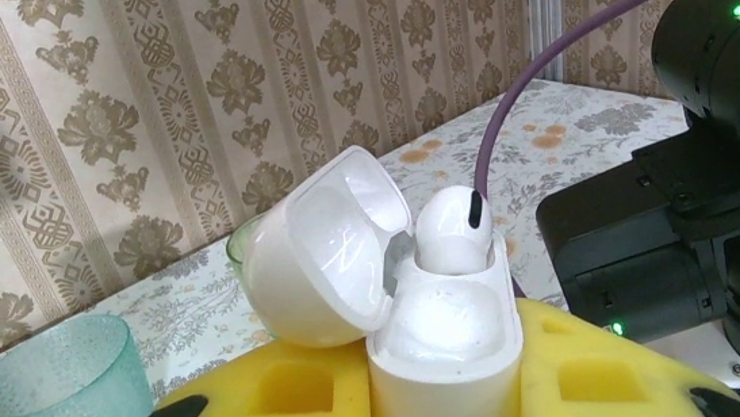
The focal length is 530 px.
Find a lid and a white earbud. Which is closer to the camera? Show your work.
Lid: pixel (314, 260), depth: about 6.5 cm
White earbud: pixel (455, 224), depth: about 9.6 cm
Depths: 6.5 < 9.6
Answer: lid
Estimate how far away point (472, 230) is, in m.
0.10
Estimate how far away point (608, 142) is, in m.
0.69
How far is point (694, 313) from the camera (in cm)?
20.6
